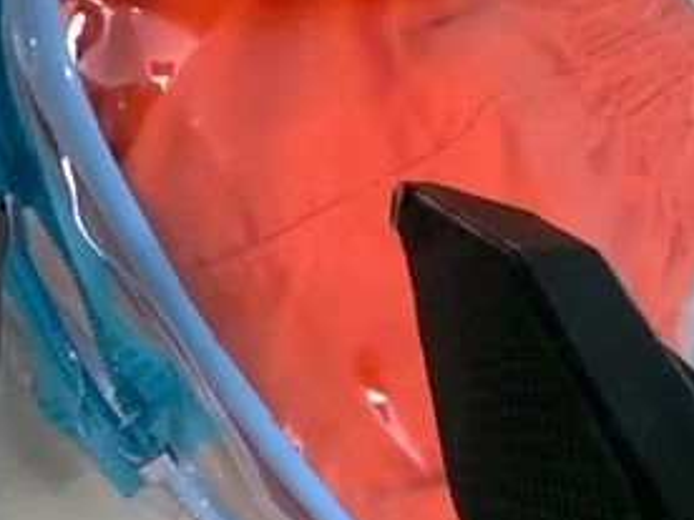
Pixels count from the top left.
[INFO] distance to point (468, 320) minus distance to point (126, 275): -1.4 inches
